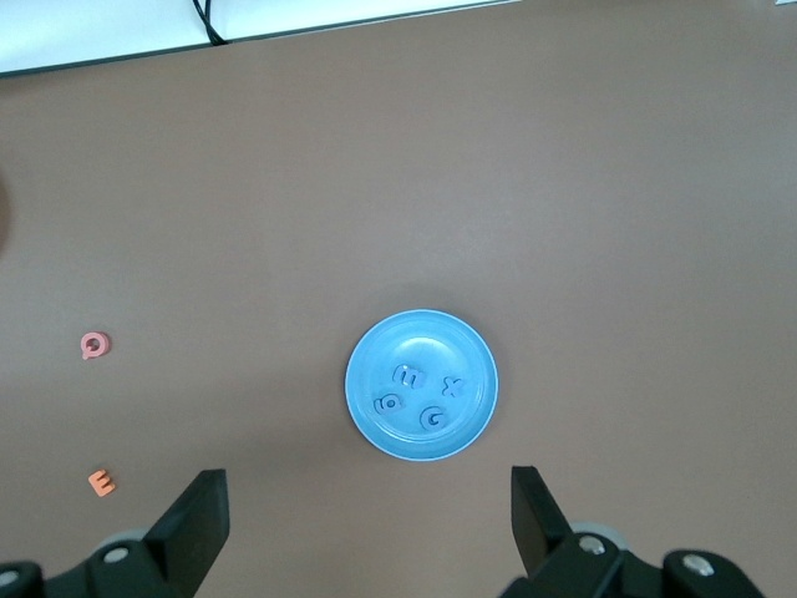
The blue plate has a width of 0.198m.
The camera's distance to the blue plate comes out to 0.644m.
